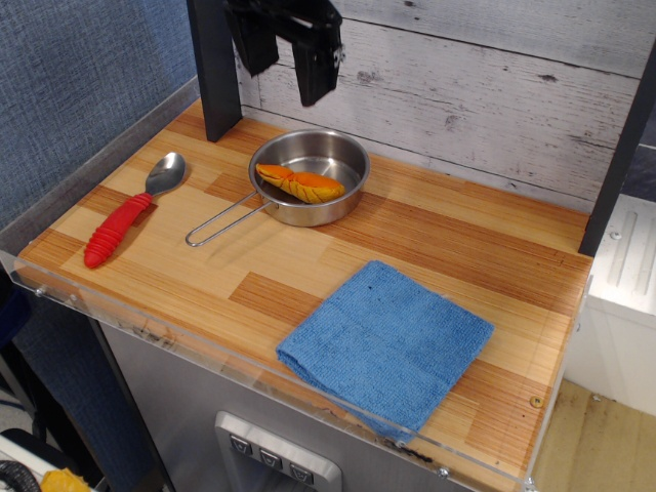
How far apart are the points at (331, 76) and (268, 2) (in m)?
0.062
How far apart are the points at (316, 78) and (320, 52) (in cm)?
1.6
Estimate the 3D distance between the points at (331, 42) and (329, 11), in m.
0.017
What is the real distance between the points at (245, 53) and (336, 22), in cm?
9.2
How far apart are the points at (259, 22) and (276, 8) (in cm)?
3.6
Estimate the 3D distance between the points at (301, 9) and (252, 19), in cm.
5.4
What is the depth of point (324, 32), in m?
0.367
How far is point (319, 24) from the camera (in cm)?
35.5
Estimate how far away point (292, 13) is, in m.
0.362
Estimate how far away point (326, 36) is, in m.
0.363
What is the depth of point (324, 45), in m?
0.370
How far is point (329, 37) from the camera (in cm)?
36.2
